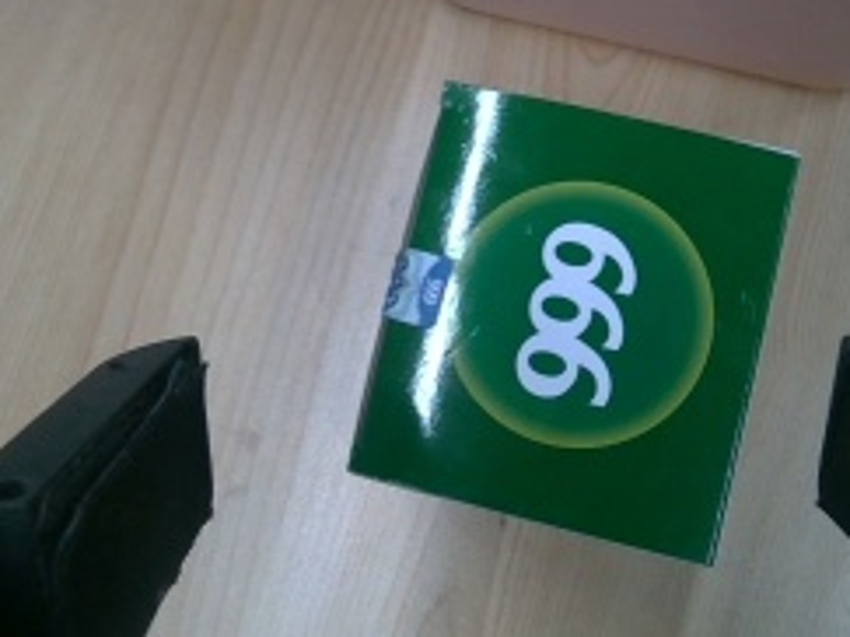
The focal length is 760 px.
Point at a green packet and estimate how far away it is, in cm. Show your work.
Pixel: (575, 309)
Endpoints: (530, 515), (621, 116)
Size in pixels = √((621 − 530)² + (515 − 116)²) = 409 px
Actual size ≈ 8.1 cm
Depth = focal length × actual size / size in pixels = 760 × 8.1 / 409 = 15.1 cm
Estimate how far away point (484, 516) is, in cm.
22.1
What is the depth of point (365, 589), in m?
0.22
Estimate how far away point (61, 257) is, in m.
0.24
